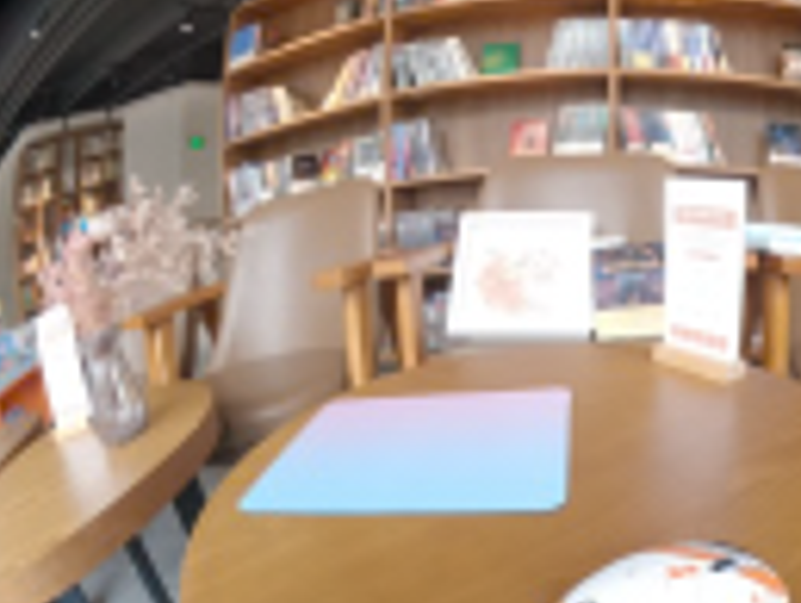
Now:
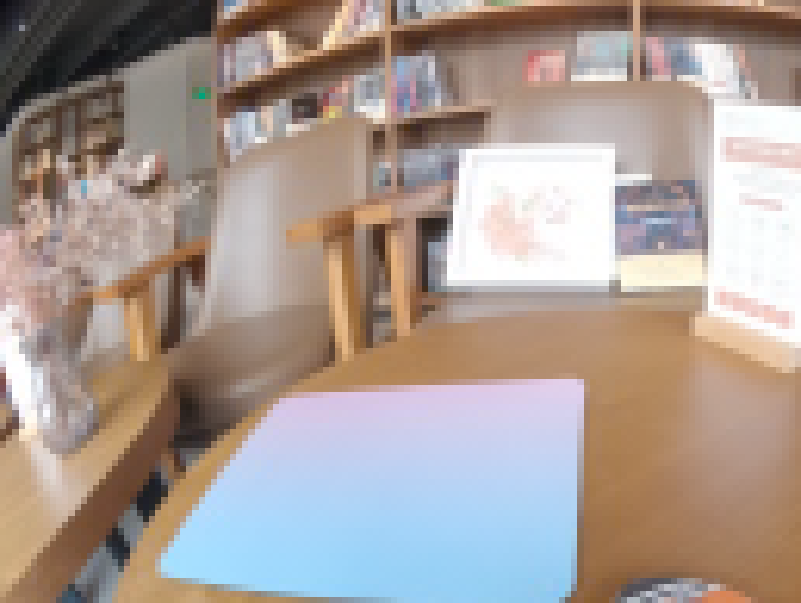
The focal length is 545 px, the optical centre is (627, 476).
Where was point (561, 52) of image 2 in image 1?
[544, 123]
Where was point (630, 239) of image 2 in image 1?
[606, 295]
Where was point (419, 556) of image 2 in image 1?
[453, 489]
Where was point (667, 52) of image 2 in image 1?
[641, 122]
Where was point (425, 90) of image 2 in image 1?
[419, 155]
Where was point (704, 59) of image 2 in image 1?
[674, 127]
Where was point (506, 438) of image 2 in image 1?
[512, 424]
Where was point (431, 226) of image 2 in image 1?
[430, 286]
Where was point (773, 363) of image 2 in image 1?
[714, 377]
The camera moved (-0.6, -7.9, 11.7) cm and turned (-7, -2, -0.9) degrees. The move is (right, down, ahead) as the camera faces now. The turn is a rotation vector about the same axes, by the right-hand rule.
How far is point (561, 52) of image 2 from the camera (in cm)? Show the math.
Same point in image 1: (544, 123)
Lens distortion: too large to triangulate
Depth by eye ≈ 155.9 cm
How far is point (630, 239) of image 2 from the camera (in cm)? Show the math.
Same point in image 1: (606, 295)
Lens distortion: too large to triangulate
Depth by eye ≈ 87.4 cm
